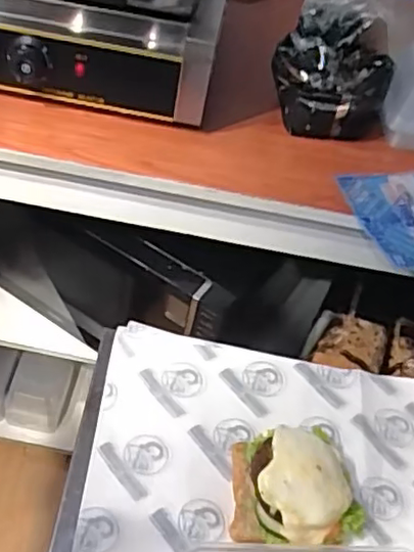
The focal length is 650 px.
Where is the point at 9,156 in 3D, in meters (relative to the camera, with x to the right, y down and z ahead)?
(-0.239, -0.143, 0.779)

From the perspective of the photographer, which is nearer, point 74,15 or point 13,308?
point 74,15

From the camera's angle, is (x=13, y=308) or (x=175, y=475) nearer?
(x=175, y=475)

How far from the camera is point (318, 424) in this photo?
0.654m

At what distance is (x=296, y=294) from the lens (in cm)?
133.3

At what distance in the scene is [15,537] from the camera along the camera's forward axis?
1366 mm

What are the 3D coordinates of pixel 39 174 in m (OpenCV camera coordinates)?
(-0.209, -0.125, 0.800)

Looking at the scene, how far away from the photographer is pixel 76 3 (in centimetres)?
75.2

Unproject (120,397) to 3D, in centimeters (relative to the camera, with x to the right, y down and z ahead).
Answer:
(-8.8, 12.3, 64.2)

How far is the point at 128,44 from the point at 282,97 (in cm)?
20.0

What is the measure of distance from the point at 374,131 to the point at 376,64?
80 mm

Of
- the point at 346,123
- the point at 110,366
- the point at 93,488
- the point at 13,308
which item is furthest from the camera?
the point at 13,308

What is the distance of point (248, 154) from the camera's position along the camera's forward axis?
32.51 inches

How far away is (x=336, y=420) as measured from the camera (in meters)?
0.663

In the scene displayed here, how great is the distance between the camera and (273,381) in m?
0.689

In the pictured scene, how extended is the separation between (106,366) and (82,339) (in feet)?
1.433

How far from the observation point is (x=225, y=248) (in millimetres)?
868

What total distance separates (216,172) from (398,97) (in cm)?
23.5

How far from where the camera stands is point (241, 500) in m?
0.583

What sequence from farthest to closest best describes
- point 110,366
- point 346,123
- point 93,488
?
point 346,123 → point 110,366 → point 93,488

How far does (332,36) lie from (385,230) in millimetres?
266

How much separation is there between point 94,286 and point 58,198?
7.38 inches

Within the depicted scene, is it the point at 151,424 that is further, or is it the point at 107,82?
the point at 107,82
